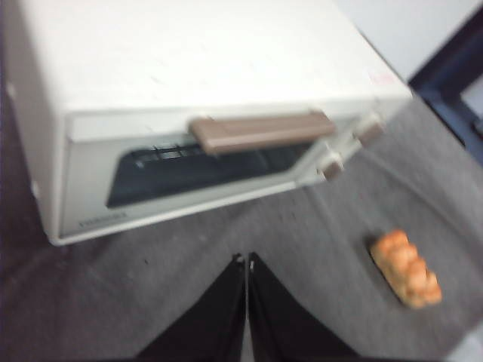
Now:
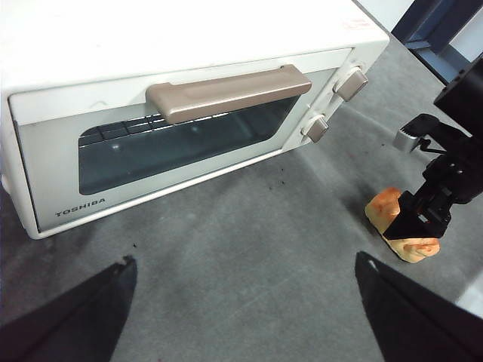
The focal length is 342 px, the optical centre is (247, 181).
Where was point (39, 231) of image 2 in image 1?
[60, 238]
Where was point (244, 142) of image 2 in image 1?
[261, 172]
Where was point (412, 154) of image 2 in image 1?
[420, 201]
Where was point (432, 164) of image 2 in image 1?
moved
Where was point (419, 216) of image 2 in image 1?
moved
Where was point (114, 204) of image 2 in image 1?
[133, 219]
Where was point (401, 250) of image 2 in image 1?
[403, 293]
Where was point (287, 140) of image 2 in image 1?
[302, 174]
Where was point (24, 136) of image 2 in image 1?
[74, 152]
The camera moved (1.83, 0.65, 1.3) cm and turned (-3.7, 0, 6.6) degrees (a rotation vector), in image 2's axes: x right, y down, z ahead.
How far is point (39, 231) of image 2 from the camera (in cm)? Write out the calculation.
Match in image 1: (60, 238)
Lens distortion: small
With the camera's turn undone = (60, 238) rotated by (3.7, 0, -6.6) degrees = (68, 236)
Parallax in x = 68 - 39 = 29 px
Pixels from centre = 68 - 247 = -179 px
Depth = (focal length · move right - pixels from centre · move ahead) / parallax = (342 · 1.83 - (-179) · 1.3) / 29 = (625.86 - (-232.7)) / 29 = 858.56 / 29 = 29.6 cm
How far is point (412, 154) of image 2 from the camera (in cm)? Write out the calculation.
Match in image 1: (420, 201)
Lens distortion: small
With the camera's turn undone = (420, 201) rotated by (3.7, 0, -6.6) degrees = (420, 159)
Parallax in x = 420 - 412 = 8 px, too small to triangulate
Estimated depth ≈ 63.2 cm
